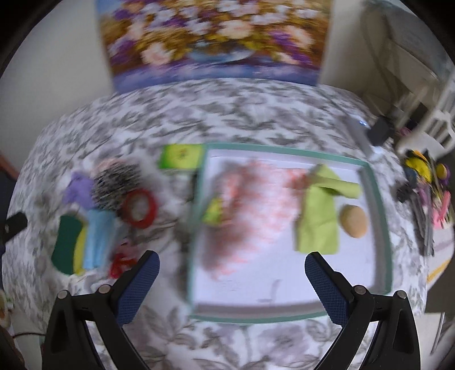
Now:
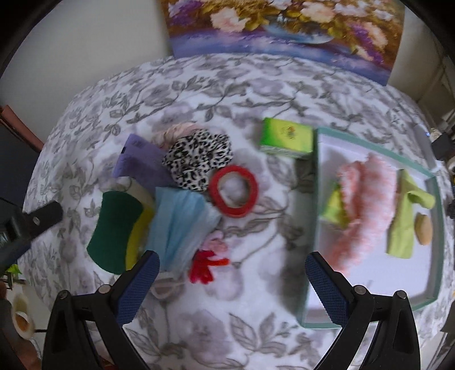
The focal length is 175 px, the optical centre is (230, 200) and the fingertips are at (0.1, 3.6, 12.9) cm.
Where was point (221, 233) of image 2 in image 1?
[130, 240]
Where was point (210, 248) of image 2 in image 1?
[121, 252]
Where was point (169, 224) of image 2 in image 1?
[94, 236]
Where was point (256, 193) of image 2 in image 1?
[154, 208]
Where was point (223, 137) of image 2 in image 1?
[133, 166]
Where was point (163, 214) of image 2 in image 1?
[91, 229]
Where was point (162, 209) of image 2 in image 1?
[90, 226]
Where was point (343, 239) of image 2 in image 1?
[218, 240]
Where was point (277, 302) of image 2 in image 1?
[177, 297]
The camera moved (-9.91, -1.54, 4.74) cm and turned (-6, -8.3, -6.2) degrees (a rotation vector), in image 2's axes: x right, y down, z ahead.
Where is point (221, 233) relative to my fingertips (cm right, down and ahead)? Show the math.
Match in image 1: (130, 240)
Lens distortion: too large to triangulate
Estimated depth: about 17.4 cm
Right of the camera = (x - centre x) * depth / focal length = (221 - 230) * 17.4 / 175 = -0.9 cm
Down from the camera = (y - centre y) * depth / focal length = (233 - 200) * 17.4 / 175 = 3.3 cm
From the fingertips = (right, down, depth) - fingertips = (-0.9, 3.3, 17.4) - (0.1, 3.6, 12.9) = (-1.0, -0.3, 4.5) cm
Between the fingers? no
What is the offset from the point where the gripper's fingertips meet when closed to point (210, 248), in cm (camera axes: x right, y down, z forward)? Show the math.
Match in image 1: (121, 252)
Lens distortion: too large to triangulate
Estimated depth: about 16.6 cm
Right of the camera: about -2.0 cm
Down from the camera: about 4.7 cm
From the fingertips = (right, down, depth) - fingertips = (-2.0, 4.7, 16.6) - (0.1, 3.6, 12.9) = (-2.1, 1.1, 3.7) cm
Between the fingers? no
